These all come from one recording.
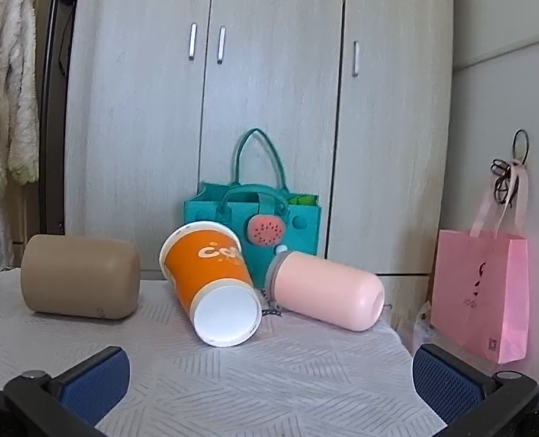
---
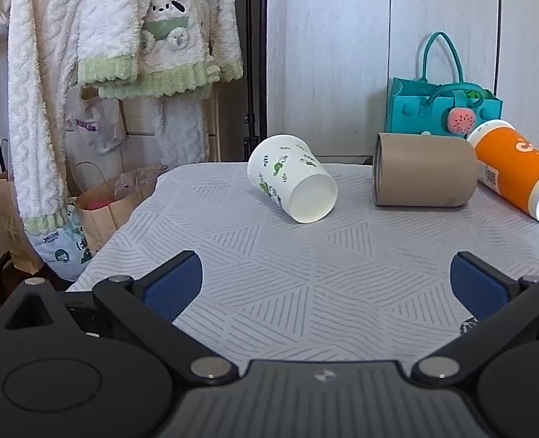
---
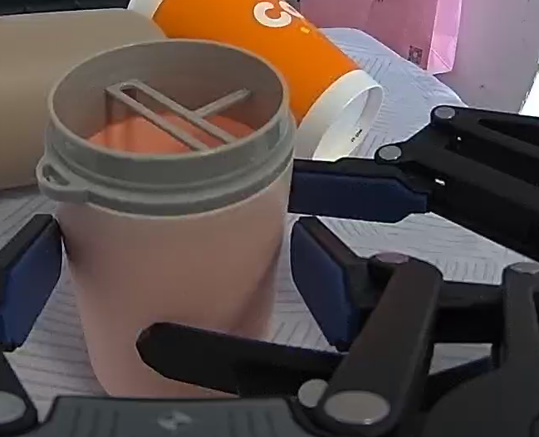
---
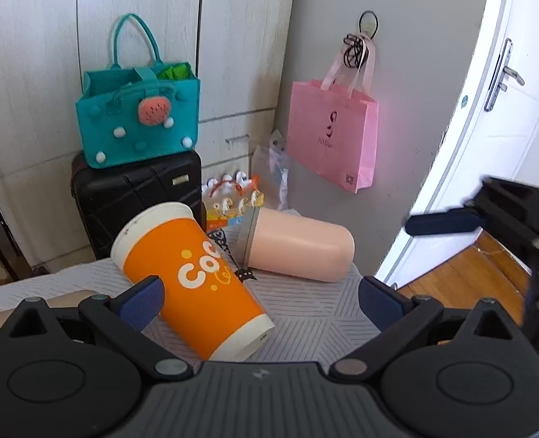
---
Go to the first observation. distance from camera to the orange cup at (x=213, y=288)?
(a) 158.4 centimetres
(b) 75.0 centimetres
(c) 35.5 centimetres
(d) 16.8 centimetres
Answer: c
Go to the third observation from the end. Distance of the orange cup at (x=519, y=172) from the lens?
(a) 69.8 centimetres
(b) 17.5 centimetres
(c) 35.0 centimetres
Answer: c
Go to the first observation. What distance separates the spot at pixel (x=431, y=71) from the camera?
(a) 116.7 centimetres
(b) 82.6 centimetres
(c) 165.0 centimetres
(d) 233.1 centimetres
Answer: a
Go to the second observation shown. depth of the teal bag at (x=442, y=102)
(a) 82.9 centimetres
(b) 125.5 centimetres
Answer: a
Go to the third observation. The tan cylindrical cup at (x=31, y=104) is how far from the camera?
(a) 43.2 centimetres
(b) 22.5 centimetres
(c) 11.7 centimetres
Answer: b
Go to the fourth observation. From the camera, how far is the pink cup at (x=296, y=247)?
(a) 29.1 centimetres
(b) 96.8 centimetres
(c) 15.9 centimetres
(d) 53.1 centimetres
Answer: a
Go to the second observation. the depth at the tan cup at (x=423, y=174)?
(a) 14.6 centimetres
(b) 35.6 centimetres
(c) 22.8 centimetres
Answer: b
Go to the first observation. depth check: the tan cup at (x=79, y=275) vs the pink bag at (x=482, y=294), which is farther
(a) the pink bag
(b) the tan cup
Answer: a
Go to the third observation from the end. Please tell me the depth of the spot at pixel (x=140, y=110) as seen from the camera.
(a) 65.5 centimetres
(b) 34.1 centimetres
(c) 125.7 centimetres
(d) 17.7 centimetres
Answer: c
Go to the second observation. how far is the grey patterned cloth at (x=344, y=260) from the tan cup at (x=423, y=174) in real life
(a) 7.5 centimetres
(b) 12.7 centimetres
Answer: b
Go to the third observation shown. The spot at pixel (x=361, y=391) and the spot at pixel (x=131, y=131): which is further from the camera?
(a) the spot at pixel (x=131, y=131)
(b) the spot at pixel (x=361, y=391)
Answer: a
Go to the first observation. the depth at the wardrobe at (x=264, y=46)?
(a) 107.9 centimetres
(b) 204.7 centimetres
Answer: a
